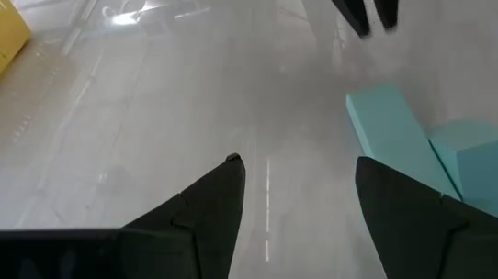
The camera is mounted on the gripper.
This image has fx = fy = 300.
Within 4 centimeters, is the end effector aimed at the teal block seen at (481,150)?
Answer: No
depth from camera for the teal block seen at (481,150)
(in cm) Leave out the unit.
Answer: 13.0
